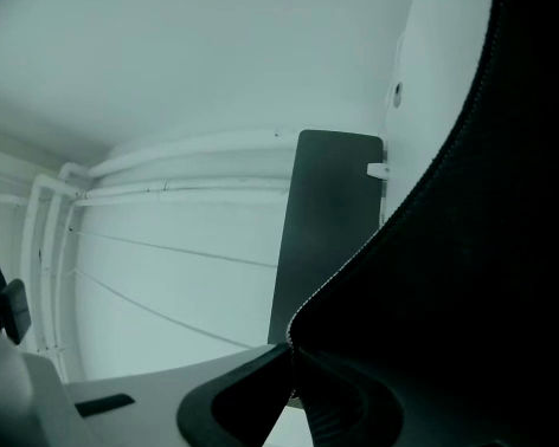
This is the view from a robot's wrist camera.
camera to the point at [166, 237] distance pls
Measure in inches. A rough figure will do.
31 in
If I'm looking through this camera, how far away is the point at [238, 240] (inches)? A rough figure will do.
27 in
How far away does the point at [317, 143] sit from the point where this was shot (inches)? A rough figure will do.
21 in
How far from the camera would you say the point at [255, 240] is (inches)? A rough figure will do.
27 in
Camera distance of the point at [237, 213] (inches)? A rough figure will do.
28 in
Say which is more distant from the camera: the point at [205, 144] or the point at [360, 124].
the point at [205, 144]
